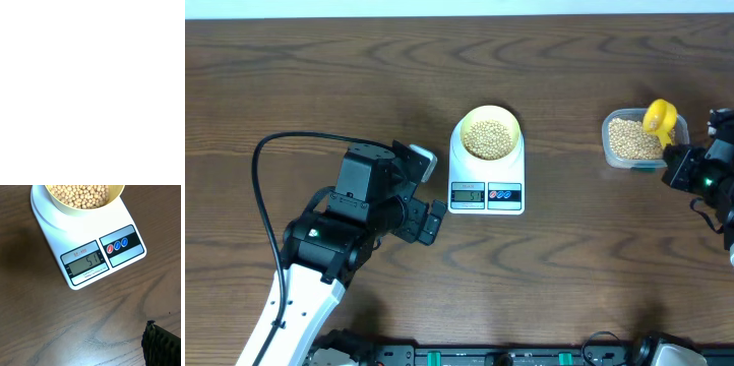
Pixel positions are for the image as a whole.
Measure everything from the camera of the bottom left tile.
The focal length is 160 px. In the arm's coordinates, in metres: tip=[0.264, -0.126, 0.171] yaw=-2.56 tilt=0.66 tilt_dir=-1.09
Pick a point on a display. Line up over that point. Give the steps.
Display: pixel (86, 266)
Where the gripper would land: (58, 317)
Offset right in the picture ≈ 0.042 m
Offset up in the picture ≈ 0.084 m
Picture right, in the arm's axes = (cos(yaw), sin(yaw)) = (cos(-2.56), sin(-2.56)) = (-0.836, -0.549)
Picture up, in the arm's axes = (-sin(yaw), cos(yaw)) = (0.549, -0.836)
Move = offset right × picture right + offset up × picture up = 0.042 × (-0.836, -0.549) + 0.084 × (0.549, -0.836) = (0.011, -0.093) m
Target = tip + move = (0.264, -0.126) + (0.011, -0.093) = (0.275, -0.219) m
Distance to move = √(0.011² + (-0.093)²) = 0.094 m
Lined up before the move (within 0.02 m)? 0.094 ≥ 0.02, so no
